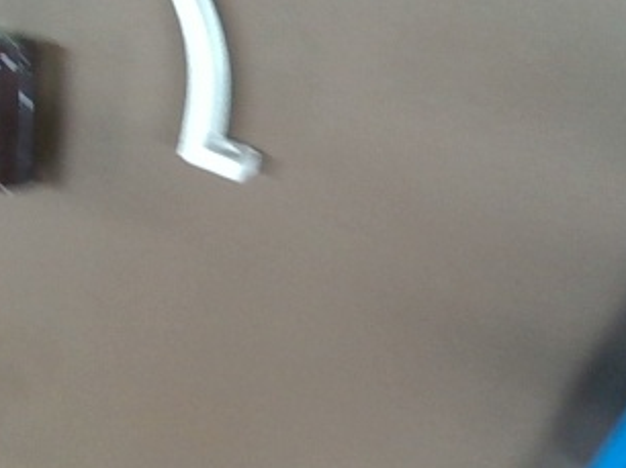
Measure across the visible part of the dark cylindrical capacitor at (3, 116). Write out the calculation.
True size ≈ 6.3 cm
Edges: (3, 33), (3, 186)
Size in the image = 186 − 33 = 153 px
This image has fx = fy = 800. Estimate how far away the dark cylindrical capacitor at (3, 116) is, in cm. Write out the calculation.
Distance from the camera = focal length × true size / size in the image = 800 × 6.3 / 153 = 32.9 cm
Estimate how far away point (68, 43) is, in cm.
33.2
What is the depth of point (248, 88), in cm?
33.0
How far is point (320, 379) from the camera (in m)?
0.384
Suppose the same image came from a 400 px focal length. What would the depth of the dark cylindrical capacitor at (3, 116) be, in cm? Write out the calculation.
Distance from the camera = focal length × true size / size in the image = 400 × 6.3 / 153 = 16.5 cm
